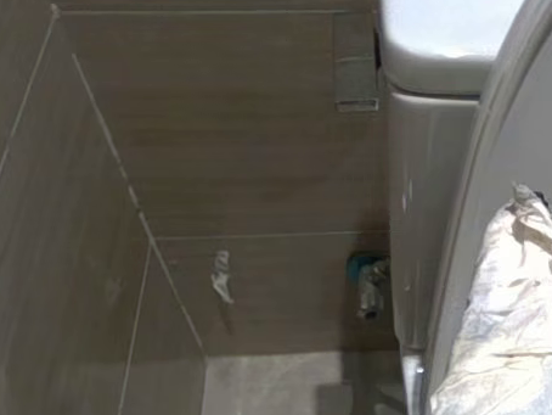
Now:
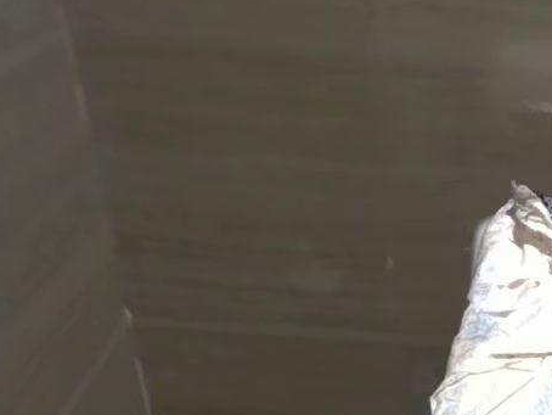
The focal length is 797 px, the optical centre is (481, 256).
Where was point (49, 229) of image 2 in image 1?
out of view
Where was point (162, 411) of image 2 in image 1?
[104, 99]
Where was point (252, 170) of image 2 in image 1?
out of view
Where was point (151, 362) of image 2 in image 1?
[84, 52]
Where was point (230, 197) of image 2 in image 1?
out of view
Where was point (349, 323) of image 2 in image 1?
[266, 0]
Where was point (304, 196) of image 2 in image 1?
out of view
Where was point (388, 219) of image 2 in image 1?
out of view
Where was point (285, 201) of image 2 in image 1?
out of view
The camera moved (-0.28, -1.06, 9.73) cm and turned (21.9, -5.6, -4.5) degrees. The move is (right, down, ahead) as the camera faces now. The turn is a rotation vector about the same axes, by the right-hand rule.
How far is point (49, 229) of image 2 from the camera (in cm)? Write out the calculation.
Same point in image 1: out of view, so can't triangulate
Depth ≈ 49.6 cm
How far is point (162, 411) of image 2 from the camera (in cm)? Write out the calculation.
Same point in image 1: (104, 99)
Lens distortion: small
Without the rotation = (104, 99) rotated by (-21.9, 5.6, 4.5) degrees = (199, 382)
Shift in x = 199 - 162 = 37 px
Pixels from centre = 199 - 481 = -282 px
Depth = (focal length × move right - pixels from centre × move ahead) / shift = (797 × (-0.28) - (-282) × 9.73) / 37 = (-223.16 - (-2743.86)) / 37 = 2520.7 / 37 = 68.1 cm
